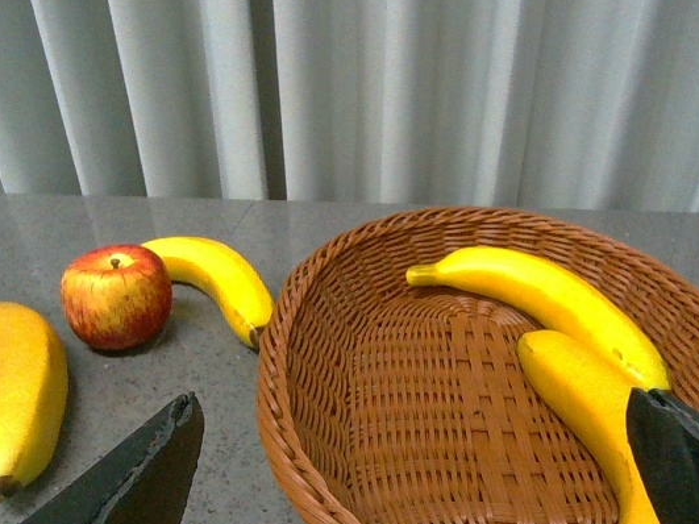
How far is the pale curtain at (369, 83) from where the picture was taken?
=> 60.6 centimeters
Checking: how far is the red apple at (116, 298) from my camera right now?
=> 34.5 centimeters
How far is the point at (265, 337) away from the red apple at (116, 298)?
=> 12.6 centimeters
